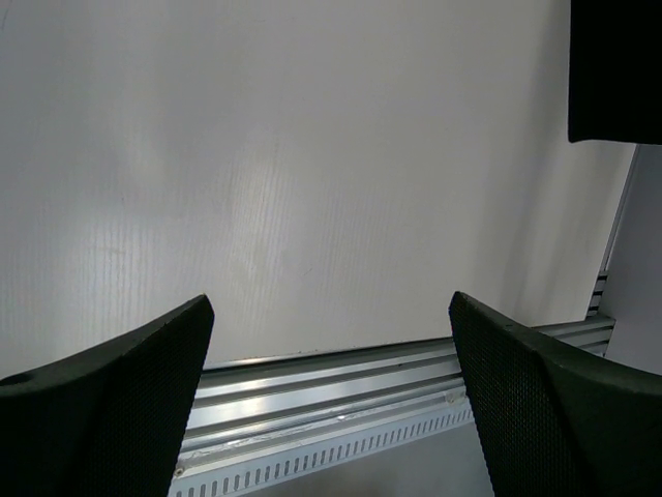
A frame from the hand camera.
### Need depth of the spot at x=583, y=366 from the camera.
roughly 79mm

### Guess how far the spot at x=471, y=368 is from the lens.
roughly 125mm

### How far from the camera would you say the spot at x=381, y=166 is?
roughly 395mm

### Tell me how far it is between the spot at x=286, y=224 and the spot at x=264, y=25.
roughly 157mm

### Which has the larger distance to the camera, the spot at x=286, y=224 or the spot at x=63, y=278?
the spot at x=286, y=224

